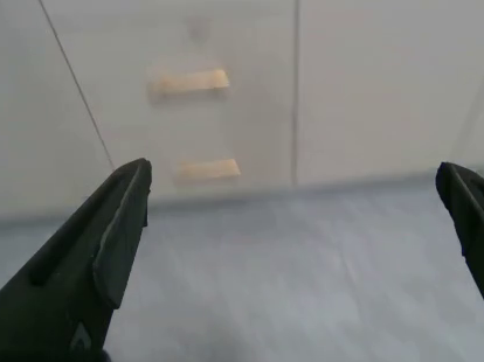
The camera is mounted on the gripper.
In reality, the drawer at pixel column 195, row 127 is 15.5 inches wide.
